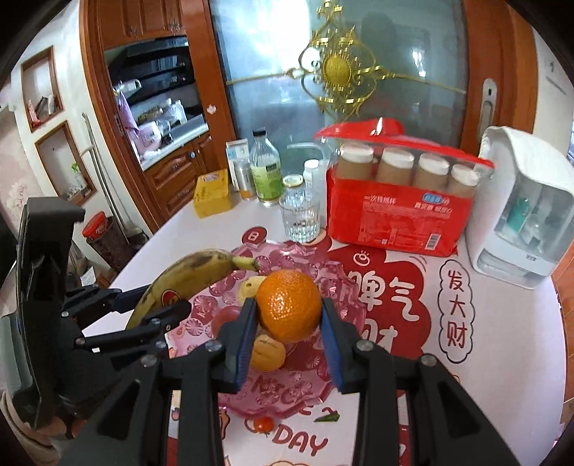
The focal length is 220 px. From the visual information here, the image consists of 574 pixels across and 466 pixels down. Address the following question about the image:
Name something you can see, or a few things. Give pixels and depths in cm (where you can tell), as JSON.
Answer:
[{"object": "cherry tomato", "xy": [264, 425], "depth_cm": 21.1}, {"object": "yellow box", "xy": [212, 194], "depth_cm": 56.6}, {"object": "white appliance", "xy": [527, 208]}, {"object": "banana", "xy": [187, 276], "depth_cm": 17.4}, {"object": "drinking glass", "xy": [300, 219]}, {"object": "yellow fruit", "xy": [251, 287]}]

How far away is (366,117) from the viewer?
0.415 m

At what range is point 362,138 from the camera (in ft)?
0.995

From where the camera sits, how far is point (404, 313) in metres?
0.319

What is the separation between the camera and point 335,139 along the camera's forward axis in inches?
12.73

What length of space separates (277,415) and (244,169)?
0.536 meters

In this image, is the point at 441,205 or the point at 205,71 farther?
the point at 205,71

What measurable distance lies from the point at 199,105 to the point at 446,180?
195.9 centimetres

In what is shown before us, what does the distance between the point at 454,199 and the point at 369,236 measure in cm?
17.8

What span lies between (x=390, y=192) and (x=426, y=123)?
24.5 cm

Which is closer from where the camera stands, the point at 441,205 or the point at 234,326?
the point at 234,326

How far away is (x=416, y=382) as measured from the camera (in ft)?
0.195

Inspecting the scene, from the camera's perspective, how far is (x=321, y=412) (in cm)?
23.3

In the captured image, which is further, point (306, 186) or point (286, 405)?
point (306, 186)

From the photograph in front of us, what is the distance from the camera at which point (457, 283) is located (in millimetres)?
333

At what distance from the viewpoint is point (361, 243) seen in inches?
16.48

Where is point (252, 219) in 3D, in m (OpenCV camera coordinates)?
(-0.089, -0.067, 0.538)

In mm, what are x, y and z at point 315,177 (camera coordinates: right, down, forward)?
(61, -152, 460)
